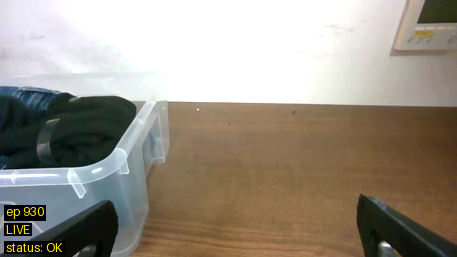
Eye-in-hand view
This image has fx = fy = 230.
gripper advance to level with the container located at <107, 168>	0.08m
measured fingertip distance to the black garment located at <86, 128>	0.24m
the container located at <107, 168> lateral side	Left
